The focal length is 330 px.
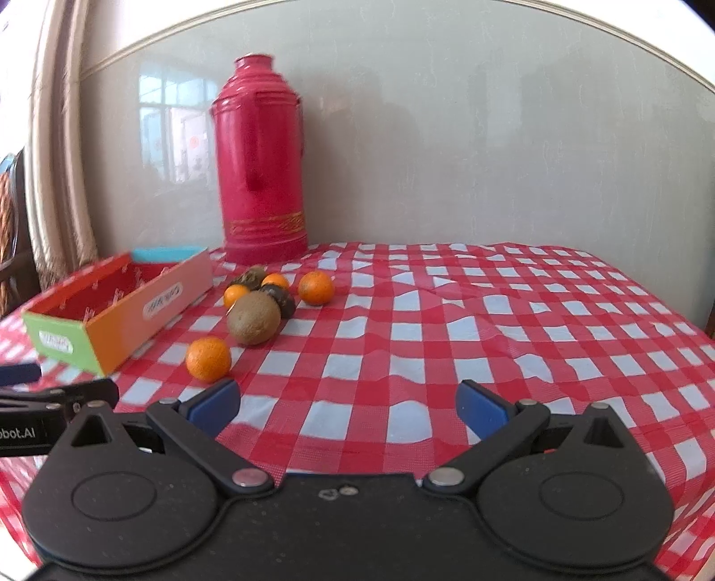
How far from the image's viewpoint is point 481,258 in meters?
0.52

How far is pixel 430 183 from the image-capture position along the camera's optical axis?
580 mm

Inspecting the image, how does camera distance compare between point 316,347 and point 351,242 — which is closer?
point 316,347

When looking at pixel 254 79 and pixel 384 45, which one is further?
pixel 384 45

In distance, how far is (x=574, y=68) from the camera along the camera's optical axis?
0.43 metres

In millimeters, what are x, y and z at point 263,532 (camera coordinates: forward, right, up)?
(42, -13, -36)

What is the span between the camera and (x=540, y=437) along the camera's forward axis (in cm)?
7.6

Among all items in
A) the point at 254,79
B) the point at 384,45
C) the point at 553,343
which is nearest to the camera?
the point at 553,343

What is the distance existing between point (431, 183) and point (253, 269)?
1.196ft

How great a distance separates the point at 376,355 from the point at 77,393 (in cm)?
22.4

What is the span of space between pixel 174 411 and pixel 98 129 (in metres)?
0.92

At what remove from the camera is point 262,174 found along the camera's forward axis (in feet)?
1.50

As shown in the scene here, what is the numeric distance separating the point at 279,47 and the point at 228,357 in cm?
59.4

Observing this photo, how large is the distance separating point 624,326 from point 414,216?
0.42 meters

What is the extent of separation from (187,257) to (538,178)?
2.089 ft

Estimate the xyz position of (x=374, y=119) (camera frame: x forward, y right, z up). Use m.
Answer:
(0.545, 0.047, 0.334)

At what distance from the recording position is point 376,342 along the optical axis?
30.2cm

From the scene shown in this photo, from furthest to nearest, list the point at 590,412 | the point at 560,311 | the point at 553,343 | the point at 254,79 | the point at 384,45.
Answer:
the point at 384,45, the point at 254,79, the point at 560,311, the point at 553,343, the point at 590,412

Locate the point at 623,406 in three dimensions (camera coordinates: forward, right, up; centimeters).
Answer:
(18.4, 21.4, -8.1)

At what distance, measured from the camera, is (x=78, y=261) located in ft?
2.13

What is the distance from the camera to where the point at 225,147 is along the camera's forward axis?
452 mm

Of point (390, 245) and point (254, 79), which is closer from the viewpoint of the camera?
point (254, 79)

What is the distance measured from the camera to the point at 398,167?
0.58m
